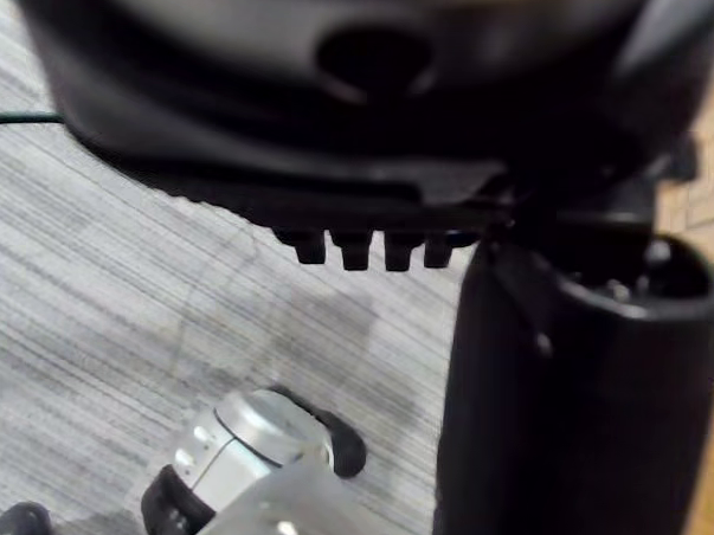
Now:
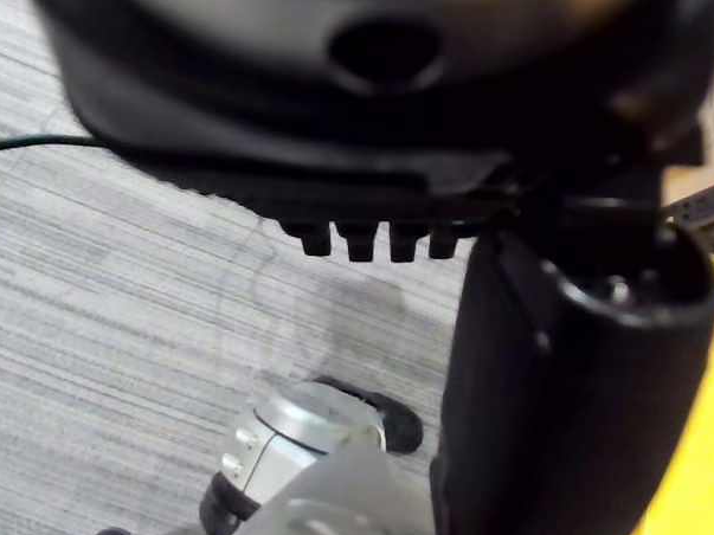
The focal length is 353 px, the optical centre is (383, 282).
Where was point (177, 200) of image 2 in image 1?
hidden
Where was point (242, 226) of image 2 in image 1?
[229, 223]
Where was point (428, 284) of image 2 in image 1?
[397, 312]
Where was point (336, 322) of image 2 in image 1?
[302, 334]
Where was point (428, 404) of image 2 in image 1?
[376, 431]
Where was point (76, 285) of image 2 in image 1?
[49, 249]
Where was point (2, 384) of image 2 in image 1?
out of view
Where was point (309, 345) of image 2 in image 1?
[271, 352]
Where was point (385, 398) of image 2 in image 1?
[334, 418]
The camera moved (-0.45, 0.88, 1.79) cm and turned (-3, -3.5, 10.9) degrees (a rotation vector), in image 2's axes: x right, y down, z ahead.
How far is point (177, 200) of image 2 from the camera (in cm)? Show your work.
Match in image 1: hidden, so can't triangulate
Estimated depth ~ 52.6 cm
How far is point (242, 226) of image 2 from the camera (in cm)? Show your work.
Match in image 1: (229, 223)
Lens distortion: small
With the camera's turn undone = (229, 223) rotated by (3, 3.5, -10.9) degrees = (243, 233)
Disparity in y = 233 - 226 = 7 px, too small to triangulate
Estimated depth ~ 53.4 cm
